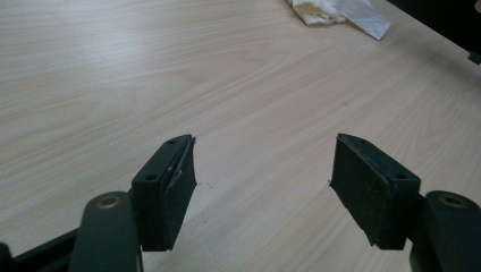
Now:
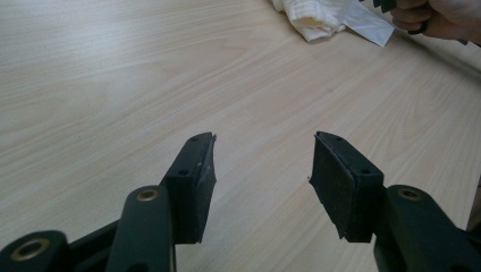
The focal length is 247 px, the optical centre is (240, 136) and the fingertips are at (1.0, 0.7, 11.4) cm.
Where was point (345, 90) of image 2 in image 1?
[360, 104]
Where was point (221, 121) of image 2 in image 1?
[242, 129]
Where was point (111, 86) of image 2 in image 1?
[140, 91]
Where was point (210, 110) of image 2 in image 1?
[231, 118]
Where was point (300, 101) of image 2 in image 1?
[316, 112]
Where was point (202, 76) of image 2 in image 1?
[224, 85]
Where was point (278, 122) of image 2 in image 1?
[296, 132]
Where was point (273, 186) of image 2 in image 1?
[292, 193]
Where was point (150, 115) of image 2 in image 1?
[175, 120]
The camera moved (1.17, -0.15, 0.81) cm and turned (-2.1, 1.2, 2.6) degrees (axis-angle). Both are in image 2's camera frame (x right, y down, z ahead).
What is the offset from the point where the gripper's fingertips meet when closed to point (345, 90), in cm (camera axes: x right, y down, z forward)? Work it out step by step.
In image 1: (360, 104)
Lens distortion: small
Corrected for the turn = (360, 104) rotated by (2.1, -1.2, -2.6) degrees = (353, 90)
Shift in x = 353 − 345 = 8 px, too small to triangulate
Depth by eye ≈ 25.4 cm
Right of the camera = (x − centre x) × depth / focal length = (345 − 240) × 25.4 / 247 = 10.8 cm
Down from the camera = (y − centre y) × depth / focal length = (90 − 136) × 25.4 / 247 = -4.7 cm
From the fingertips = (right, down, depth) − fingertips = (10.8, -4.7, 25.4) − (1.0, 0.7, 11.4) = (9.8, -5.4, 14.0) cm
Is that point where the fingertips would close? no
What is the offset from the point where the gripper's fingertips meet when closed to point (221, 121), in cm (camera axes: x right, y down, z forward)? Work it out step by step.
In image 1: (242, 129)
Lens distortion: small
Corrected for the turn = (242, 129) rotated by (2.1, -1.2, -2.6) degrees = (236, 120)
Shift in x = 236 − 221 = 15 px
Pixels from centre = 236 − 240 = -4 px
Depth = (focal length × move right − pixels from centre × move ahead) / shift = (247 × 1.17 − (-4) × 0.81) / 15 = (288.99 − (-3.24)) / 15 = 292.23 / 15 = 19.5 cm
Right of the camera = (x − centre x) × depth / focal length = (221 − 240) × 19.5 / 247 = -1.5 cm
Down from the camera = (y − centre y) × depth / focal length = (121 − 136) × 19.5 / 247 = -1.2 cm
From the fingertips = (right, down, depth) − fingertips = (-1.5, -1.2, 19.5) − (1.0, 0.7, 11.4) = (-2.5, -1.9, 8.1) cm
Is that point where the fingertips would close? no
